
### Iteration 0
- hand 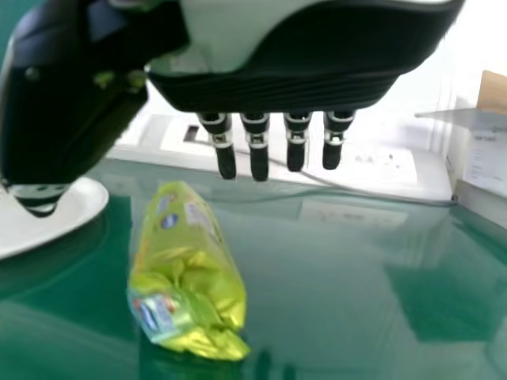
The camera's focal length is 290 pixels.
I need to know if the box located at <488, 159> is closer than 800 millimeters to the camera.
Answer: yes

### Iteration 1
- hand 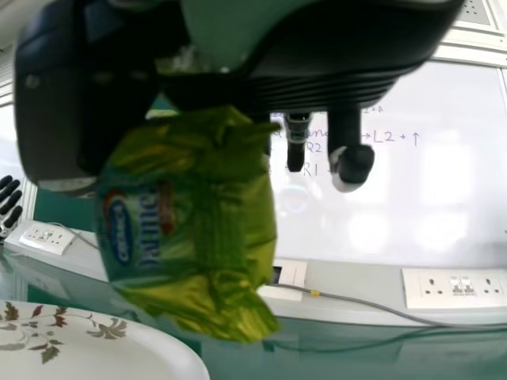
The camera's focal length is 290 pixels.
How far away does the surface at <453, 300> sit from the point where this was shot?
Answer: ~419 millimeters
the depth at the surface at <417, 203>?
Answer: ~537 millimeters
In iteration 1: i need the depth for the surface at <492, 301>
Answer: ~397 millimeters
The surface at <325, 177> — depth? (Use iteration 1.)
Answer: ~593 millimeters
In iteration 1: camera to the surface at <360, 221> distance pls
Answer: ~555 millimeters
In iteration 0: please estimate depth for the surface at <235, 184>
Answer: ~474 millimeters
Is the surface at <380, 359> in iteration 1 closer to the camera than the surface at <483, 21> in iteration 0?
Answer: yes
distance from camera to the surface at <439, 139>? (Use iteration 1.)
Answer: ~553 millimeters
